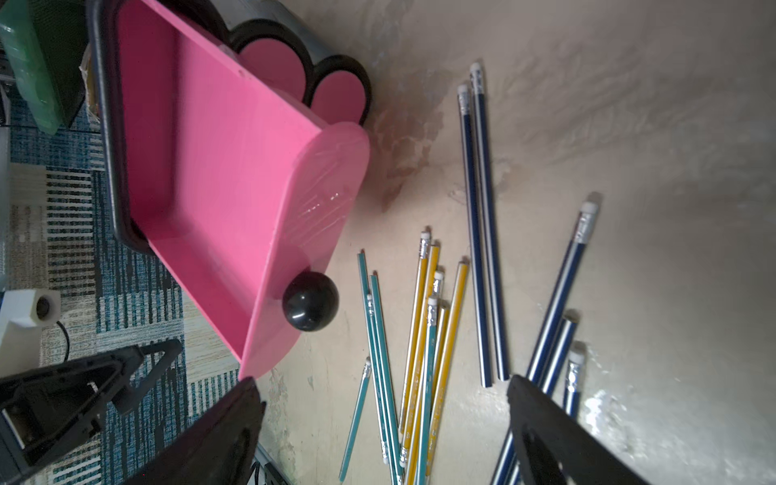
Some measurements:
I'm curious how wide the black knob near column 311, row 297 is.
30 millimetres
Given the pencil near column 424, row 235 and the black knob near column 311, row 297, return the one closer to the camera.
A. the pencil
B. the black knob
B
